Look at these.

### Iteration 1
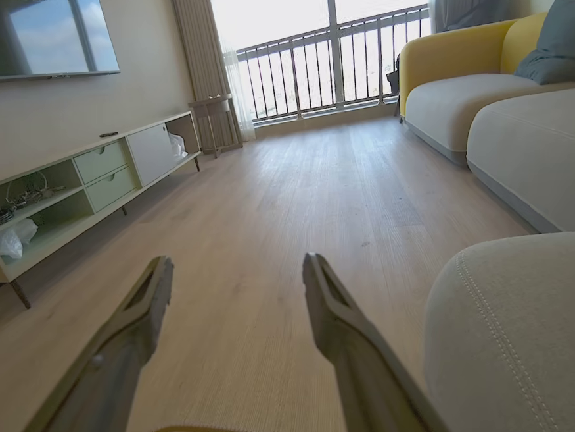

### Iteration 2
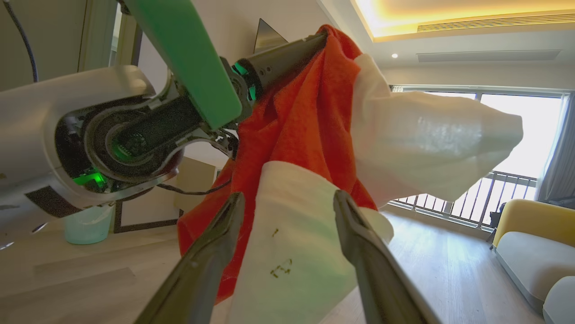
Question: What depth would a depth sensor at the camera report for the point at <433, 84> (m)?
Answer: 3.23 m

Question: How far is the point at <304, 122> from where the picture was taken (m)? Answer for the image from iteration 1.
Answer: 3.65 m

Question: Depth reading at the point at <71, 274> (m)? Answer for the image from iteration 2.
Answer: 0.87 m

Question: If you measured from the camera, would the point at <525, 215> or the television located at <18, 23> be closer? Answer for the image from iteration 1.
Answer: the point at <525, 215>

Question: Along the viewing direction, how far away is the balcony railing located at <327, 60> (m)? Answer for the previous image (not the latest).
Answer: 3.53 m

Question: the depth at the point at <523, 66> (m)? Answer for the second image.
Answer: 2.62 m

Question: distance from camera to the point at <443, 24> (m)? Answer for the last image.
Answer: 2.51 m

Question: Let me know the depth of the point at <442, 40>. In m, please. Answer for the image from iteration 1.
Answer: 2.43 m

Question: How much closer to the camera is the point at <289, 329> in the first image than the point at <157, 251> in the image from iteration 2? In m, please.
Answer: 0.29 m

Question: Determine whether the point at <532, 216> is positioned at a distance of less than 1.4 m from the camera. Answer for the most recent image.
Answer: no

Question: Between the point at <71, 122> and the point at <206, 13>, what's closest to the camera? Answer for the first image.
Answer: the point at <71, 122>

